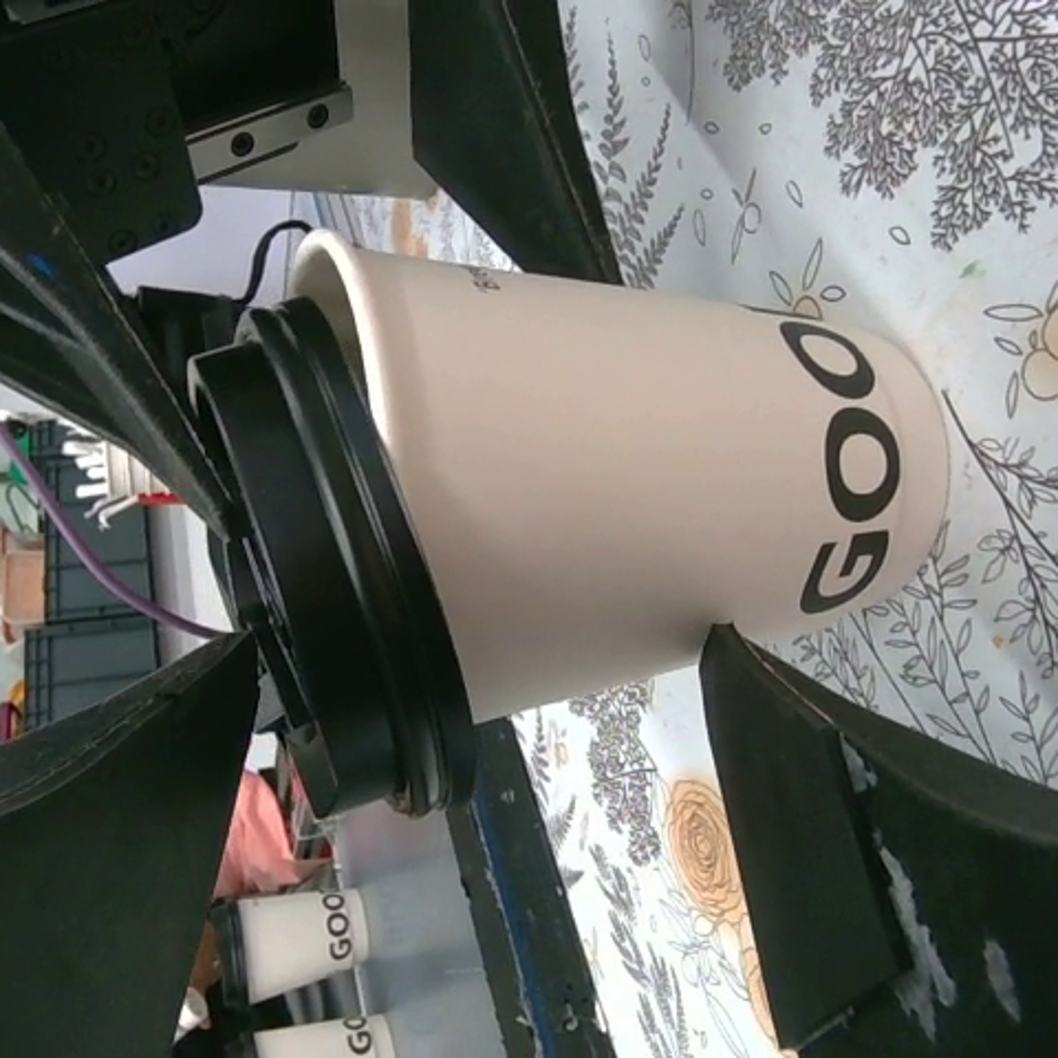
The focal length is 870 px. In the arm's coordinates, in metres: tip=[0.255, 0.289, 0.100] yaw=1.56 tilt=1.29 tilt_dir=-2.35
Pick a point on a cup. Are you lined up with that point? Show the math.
Cup: pixel (631, 468)
Spot straight below the gripper: (867, 609)
Error right in the image ≈ 0.028 m (measured in the arm's xy plane; from this camera angle, the point appears left of the landing spot)
Error up in the image ≈ 0.032 m
Image right, in the arm's axes = (cos(yaw), sin(yaw)) = (cos(1.56), sin(1.56)) = (0.011, 1.000)
Image up, in the arm's axes = (-sin(yaw), cos(yaw)) = (-1.000, 0.011)
Move = error right × image right + error up × image up = 0.028 × (0.011, 1.000) + 0.032 × (-1.000, 0.011) = (-0.032, 0.028) m
Target = tip + move = (0.255, 0.289) + (-0.032, 0.028) = (0.223, 0.317) m
Distance to move = √((-0.032)² + 0.028²) = 0.043 m
Lined up (within 0.02 m)? 0.043 ≥ 0.02, so no
